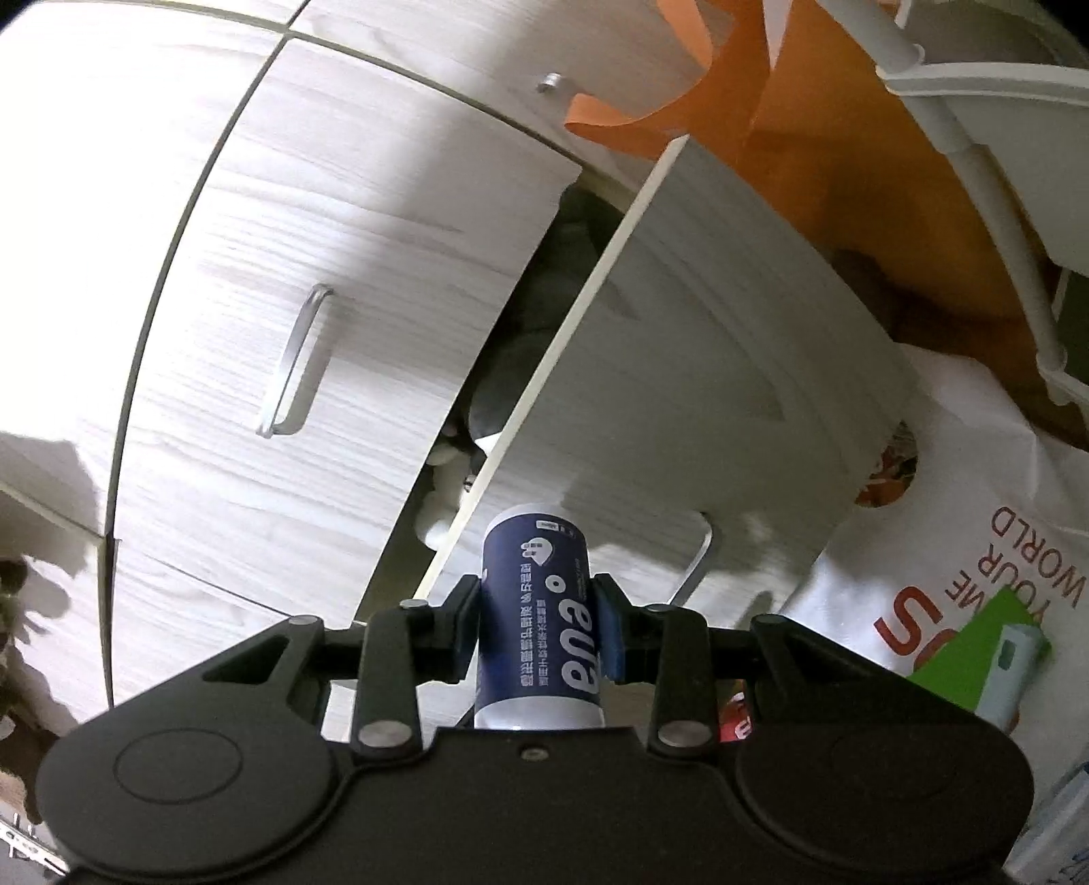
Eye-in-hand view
**Which is nearer in depth, the metal handle at (x=278, y=389) or the dark blue label at (x=538, y=619)?**
The dark blue label.

**How wide do my fingers need to spread to hold the dark blue label at (x=538, y=619)? Report lengths in cm.**
Around 2.7 cm.

**Quick check: how far is the dark blue label at (x=538, y=619) from the metal handle at (x=278, y=389)? Report lengths in cm.**
Around 25.0 cm.

